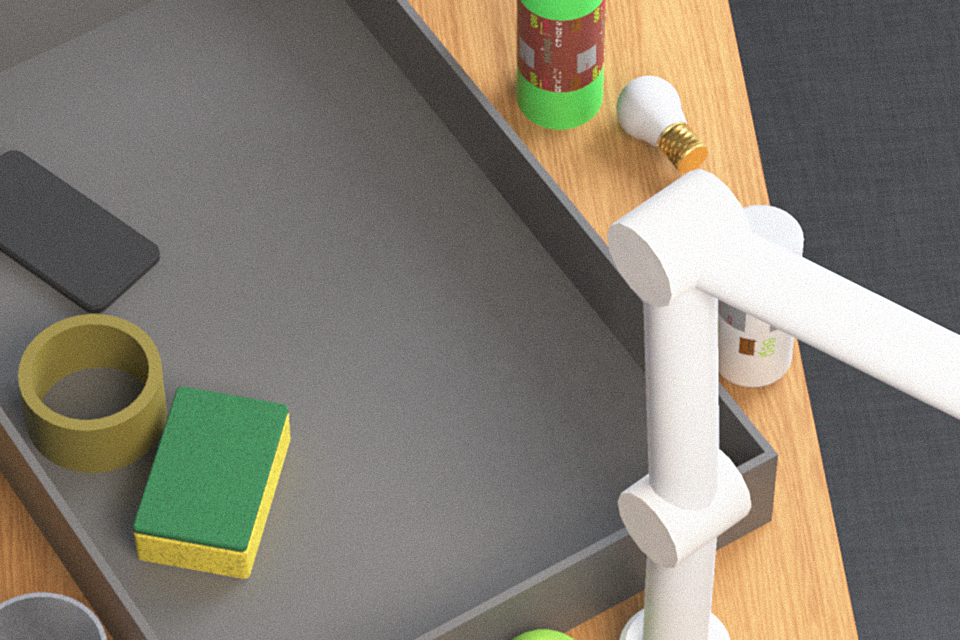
Q1. Tell me how far it is between the bulb at pixel (660, 121) and the sponge at pixel (212, 482).
(A) 42 cm
(B) 75 cm
A1. A

Q2. Find the real distance, not the image one, between the spot at pixel (170, 480) and the phone at pixel (68, 236).
(A) 13 cm
(B) 23 cm
A2. B

Q3. Could you estimate how far the spot at pixel (644, 83) is from the camera?
(A) 1570 cm
(B) 269 cm
(C) 872 cm
(D) 484 cm
A3. B

Q4. How far from the camera would you say the bulb at pixel (660, 121) is?
(A) 541 cm
(B) 268 cm
A4. B

Q5. Depth to the phone at pixel (68, 236), please.
(A) 1046 cm
(B) 527 cm
(C) 2079 cm
(D) 265 cm
A5. D

